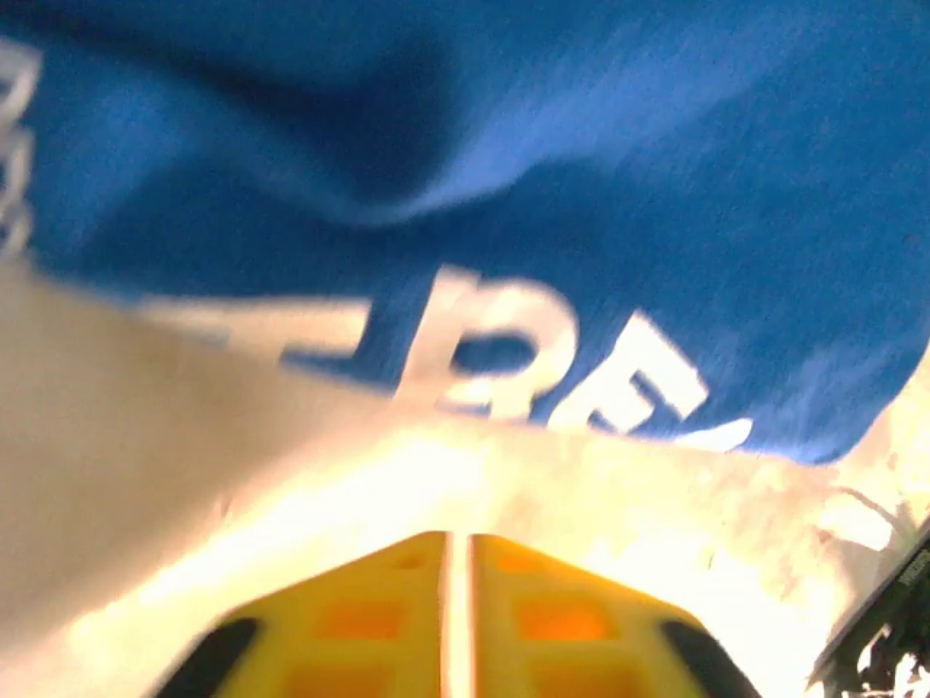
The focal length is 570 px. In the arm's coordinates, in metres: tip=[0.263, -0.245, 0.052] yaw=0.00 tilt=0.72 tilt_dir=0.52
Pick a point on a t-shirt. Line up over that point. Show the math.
T-shirt: pixel (637, 217)
Going straight down, the gripper lands at: (356, 496)
Offset right in the image ≈ 0.025 m
Offset up in the image ≈ 0.056 m
Image right, in the arm's axes = (cos(yaw), sin(yaw)) = (cos(0.00), sin(0.00)) = (1.000, 0.000)
Image up, in the arm's axes = (-sin(yaw), cos(yaw)) = (0.000, 1.000)
Move = offset right × image right + offset up × image up = 0.025 × (1.000, 0.000) + 0.056 × (0.000, 1.000) = (0.025, 0.056) m
Target = tip + move = (0.263, -0.245) + (0.025, 0.056) = (0.288, -0.189) m
Length of the move = √(0.025² + 0.056²) = 0.061 m
Lined up already (within 0.02 m)? 0.061 ≥ 0.02, so no
